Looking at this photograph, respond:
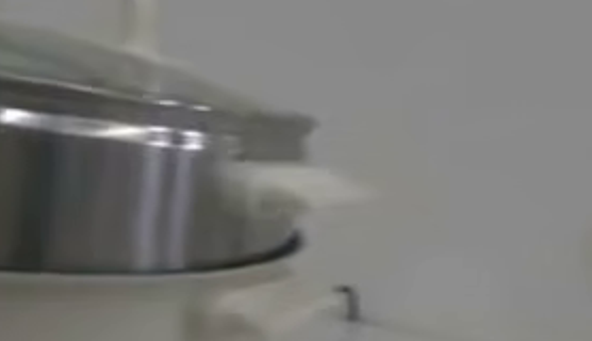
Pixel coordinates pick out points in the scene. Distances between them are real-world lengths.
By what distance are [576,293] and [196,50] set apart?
49.2 centimetres

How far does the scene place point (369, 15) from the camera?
2.509 feet

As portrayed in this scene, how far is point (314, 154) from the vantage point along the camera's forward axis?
0.79m

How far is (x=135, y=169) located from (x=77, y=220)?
0.03 metres

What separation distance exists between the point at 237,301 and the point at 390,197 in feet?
1.45

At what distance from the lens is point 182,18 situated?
0.84 m

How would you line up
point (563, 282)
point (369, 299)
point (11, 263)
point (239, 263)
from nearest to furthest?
point (11, 263)
point (239, 263)
point (563, 282)
point (369, 299)

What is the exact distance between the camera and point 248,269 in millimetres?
350

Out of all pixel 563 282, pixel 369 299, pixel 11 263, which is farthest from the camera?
pixel 369 299

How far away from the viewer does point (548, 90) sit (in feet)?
2.29

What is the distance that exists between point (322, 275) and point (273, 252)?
16.29 inches

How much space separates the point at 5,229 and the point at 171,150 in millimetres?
70

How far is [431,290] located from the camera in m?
0.74

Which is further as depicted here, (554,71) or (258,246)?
(554,71)

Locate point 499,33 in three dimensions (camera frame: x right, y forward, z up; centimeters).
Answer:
(21.0, 71.6, 14.3)

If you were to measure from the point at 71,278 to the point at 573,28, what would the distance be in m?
0.57

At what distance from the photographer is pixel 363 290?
0.77 meters

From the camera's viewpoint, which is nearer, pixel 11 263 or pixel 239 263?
pixel 11 263

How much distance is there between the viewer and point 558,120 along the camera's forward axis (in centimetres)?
69.5

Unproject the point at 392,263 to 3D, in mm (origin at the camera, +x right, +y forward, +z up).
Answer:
(106, 759, -101)

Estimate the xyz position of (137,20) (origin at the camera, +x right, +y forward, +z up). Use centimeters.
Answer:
(-8.3, 42.3, 8.1)

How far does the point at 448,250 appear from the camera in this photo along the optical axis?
2.421ft

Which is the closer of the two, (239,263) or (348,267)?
(239,263)
